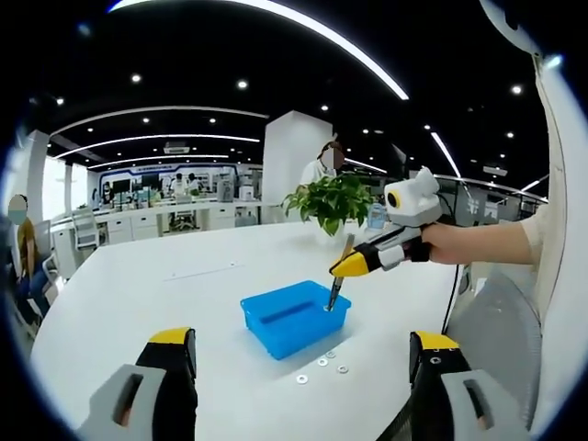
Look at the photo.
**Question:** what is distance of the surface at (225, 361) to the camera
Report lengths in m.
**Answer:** around 0.232 m

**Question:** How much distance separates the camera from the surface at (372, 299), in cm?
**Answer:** around 43.7 cm

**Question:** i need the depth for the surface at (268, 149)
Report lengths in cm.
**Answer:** around 347.6 cm

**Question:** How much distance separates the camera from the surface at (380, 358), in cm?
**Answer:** around 25.0 cm

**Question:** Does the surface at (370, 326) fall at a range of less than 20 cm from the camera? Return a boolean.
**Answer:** false

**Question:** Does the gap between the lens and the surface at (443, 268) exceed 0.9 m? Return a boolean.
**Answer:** false

